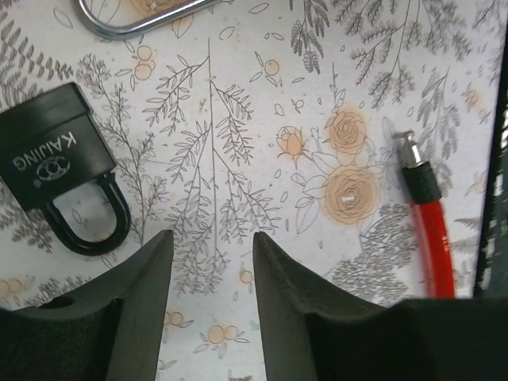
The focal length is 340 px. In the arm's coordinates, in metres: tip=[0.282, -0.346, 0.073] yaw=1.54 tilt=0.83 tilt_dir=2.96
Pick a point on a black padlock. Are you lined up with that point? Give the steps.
Black padlock: pixel (43, 159)
Going straight down, the gripper lands at: (197, 219)
Error right in the picture ≈ -0.080 m
Error up in the picture ≈ 0.035 m
Picture right, in the arm's axes = (cos(yaw), sin(yaw)) = (cos(1.54), sin(1.54)) = (0.031, 1.000)
Picture up, in the arm's axes = (-sin(yaw), cos(yaw)) = (-1.000, 0.031)
Move = error right * picture right + error up * picture up = -0.080 * (0.031, 1.000) + 0.035 * (-1.000, 0.031) = (-0.037, -0.079) m
New position = tip + move = (0.282, -0.346) + (-0.037, -0.079) = (0.245, -0.425) m
Length of the move = sqrt((-0.037)^2 + (-0.079)^2) = 0.087 m
Lined up (within 0.02 m)? 0.087 >= 0.02, so no
